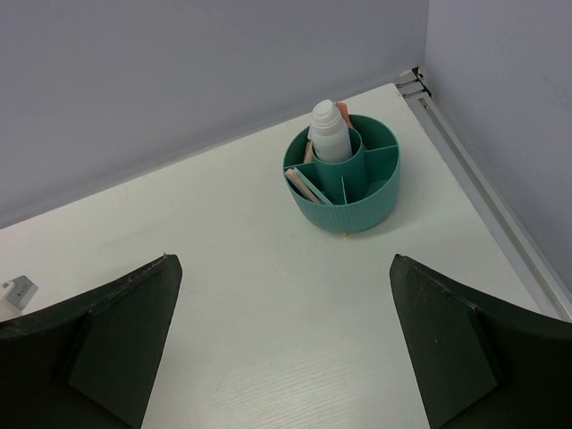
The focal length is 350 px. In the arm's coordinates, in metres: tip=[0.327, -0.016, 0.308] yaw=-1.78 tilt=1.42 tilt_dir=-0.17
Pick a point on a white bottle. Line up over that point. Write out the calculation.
White bottle: pixel (328, 127)
Where the gripper would land: (357, 368)
Error right in the picture ≈ 0.009 m (measured parallel to the ground, though from here the point appears left of the landing spot)
Error up in the picture ≈ 0.220 m
Picture right, in the arm's axes = (cos(yaw), sin(yaw)) = (cos(-1.78), sin(-1.78)) = (-0.208, -0.978)
Picture up, in the arm's axes = (-sin(yaw), cos(yaw)) = (0.978, -0.208)
Move = error right · picture right + error up · picture up = 0.009 · (-0.208, -0.978) + 0.220 · (0.978, -0.208) = (0.213, -0.055) m
New position = tip + move = (0.327, -0.016) + (0.213, -0.055) = (0.540, -0.071) m
Distance to move = √(0.213² + (-0.055)²) = 0.220 m
Lined up already (within 0.02 m)? 0.220 ≥ 0.02, so no
